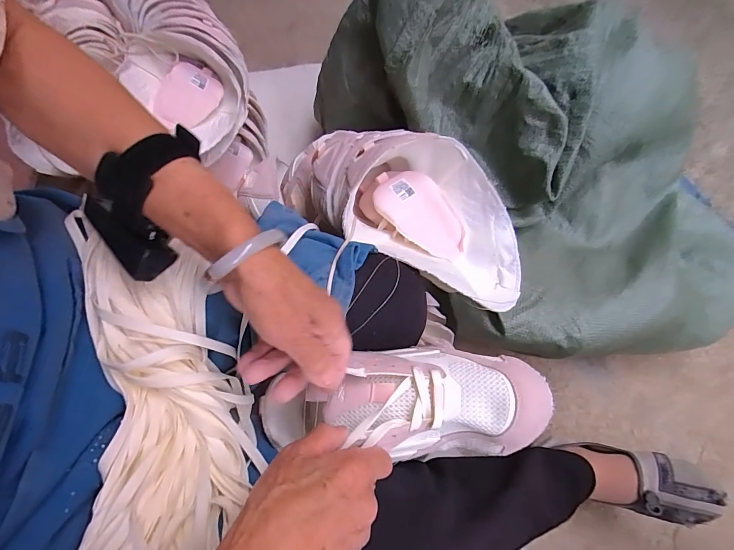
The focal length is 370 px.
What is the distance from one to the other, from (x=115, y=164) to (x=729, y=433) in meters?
0.97

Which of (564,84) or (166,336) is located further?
(564,84)

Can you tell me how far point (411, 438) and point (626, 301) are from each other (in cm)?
42.1

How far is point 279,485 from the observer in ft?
0.73

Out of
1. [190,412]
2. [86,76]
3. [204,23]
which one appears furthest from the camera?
[204,23]

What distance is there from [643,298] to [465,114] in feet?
1.30

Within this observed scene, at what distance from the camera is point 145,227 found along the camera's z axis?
263 mm

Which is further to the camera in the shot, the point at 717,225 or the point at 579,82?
the point at 717,225

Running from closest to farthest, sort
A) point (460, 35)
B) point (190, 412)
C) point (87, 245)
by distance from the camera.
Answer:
point (190, 412) → point (87, 245) → point (460, 35)

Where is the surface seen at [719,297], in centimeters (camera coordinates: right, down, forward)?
(63.3, 4.0, 66.3)

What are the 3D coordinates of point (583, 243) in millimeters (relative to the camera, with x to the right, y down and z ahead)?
(377, -54, 644)

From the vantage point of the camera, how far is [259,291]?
9.10 inches

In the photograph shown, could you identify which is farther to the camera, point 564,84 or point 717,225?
point 717,225

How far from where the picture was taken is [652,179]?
65.6 cm

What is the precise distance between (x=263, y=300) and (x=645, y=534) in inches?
28.57

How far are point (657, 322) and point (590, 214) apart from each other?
0.21m

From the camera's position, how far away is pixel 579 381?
68.5cm

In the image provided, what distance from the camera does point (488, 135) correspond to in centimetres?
64.4

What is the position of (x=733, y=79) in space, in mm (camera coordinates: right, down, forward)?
(1050, -559, 1058)

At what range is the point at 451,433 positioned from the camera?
0.32m

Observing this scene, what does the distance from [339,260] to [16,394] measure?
232mm

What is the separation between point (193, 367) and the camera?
0.30m

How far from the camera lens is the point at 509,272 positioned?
42.3 centimetres
